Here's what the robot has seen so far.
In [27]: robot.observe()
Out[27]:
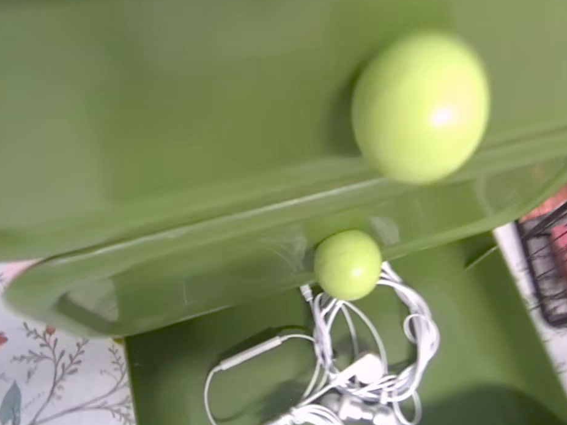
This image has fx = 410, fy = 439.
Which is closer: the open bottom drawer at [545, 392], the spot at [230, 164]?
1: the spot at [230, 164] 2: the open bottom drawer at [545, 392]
1: the spot at [230, 164]
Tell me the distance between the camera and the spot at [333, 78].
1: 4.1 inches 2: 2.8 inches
2: 2.8 inches
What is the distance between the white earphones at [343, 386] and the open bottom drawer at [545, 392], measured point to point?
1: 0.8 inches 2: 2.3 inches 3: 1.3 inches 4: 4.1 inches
4: 4.1 inches
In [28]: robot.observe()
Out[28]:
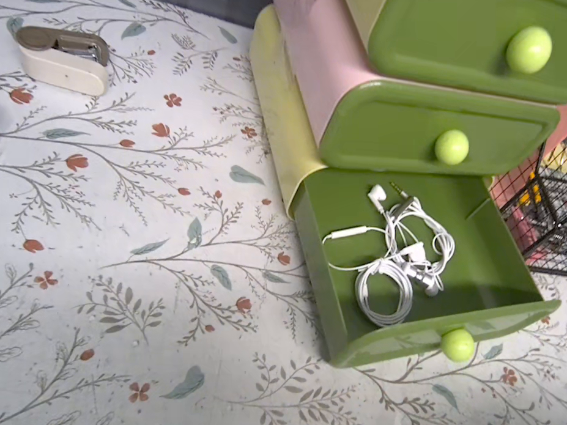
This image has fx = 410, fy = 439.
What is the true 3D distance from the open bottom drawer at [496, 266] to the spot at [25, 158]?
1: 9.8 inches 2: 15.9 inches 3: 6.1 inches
2: 15.9 inches
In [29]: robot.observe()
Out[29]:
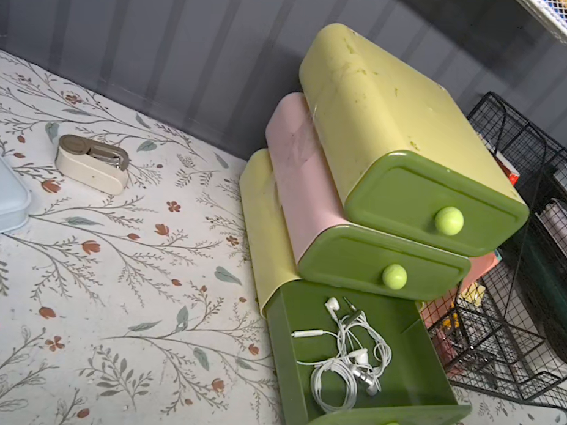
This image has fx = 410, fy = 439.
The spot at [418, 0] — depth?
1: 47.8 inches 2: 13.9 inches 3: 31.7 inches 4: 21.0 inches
4: 21.0 inches
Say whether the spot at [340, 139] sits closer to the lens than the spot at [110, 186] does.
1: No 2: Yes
2: Yes
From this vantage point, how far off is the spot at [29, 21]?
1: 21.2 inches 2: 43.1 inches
1: 21.2 inches
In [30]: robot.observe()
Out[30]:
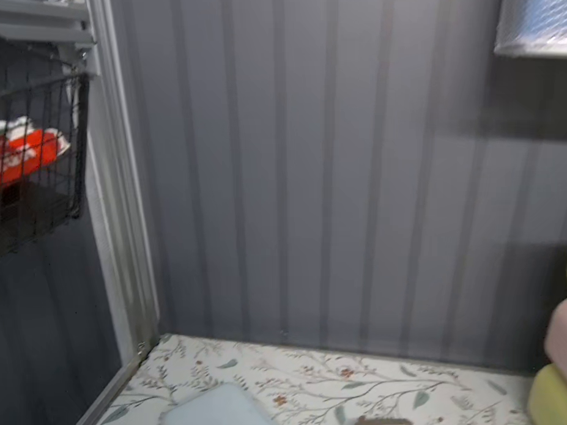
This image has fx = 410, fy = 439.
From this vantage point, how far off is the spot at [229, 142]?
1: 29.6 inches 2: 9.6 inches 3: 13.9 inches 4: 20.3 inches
4: 20.3 inches
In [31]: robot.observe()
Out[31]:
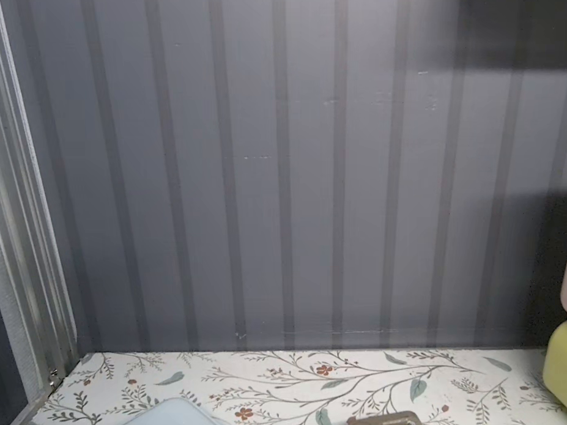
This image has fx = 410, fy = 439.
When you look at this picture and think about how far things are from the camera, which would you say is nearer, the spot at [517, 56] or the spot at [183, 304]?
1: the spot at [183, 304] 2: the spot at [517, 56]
2: the spot at [517, 56]
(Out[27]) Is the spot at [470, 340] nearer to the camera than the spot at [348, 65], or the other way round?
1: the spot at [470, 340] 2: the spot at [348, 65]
2: the spot at [348, 65]
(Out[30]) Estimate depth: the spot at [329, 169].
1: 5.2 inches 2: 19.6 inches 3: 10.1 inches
2: 19.6 inches
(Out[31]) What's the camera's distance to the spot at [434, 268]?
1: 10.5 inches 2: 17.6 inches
2: 17.6 inches
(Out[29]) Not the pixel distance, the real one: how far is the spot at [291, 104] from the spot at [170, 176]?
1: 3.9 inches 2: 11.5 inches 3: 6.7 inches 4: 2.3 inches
3: 6.7 inches
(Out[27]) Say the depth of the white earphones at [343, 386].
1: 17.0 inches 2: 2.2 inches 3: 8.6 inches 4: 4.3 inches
3: 8.6 inches
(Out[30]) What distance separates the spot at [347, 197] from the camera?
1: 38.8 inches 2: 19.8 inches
2: 19.8 inches
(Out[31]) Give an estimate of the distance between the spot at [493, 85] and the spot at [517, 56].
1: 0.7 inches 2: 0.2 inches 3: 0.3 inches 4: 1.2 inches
4: 1.2 inches
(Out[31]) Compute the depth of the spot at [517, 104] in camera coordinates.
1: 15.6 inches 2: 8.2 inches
1: 15.6 inches
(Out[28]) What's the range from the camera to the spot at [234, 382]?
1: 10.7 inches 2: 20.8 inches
1: 10.7 inches
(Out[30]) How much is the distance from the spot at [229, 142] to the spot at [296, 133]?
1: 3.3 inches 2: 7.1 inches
1: 3.3 inches
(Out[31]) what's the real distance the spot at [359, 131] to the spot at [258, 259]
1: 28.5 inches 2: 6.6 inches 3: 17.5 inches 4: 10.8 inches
2: 6.6 inches
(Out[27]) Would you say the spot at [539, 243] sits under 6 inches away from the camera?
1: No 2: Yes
1: No
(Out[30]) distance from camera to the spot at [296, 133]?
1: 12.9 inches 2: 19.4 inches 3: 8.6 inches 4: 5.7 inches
2: 19.4 inches
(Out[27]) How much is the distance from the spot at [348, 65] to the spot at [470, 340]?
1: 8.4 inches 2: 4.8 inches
1: 8.4 inches
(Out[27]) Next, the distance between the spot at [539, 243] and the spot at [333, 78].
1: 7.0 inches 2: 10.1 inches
2: 10.1 inches
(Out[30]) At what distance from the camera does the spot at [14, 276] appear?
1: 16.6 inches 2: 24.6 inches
1: 16.6 inches
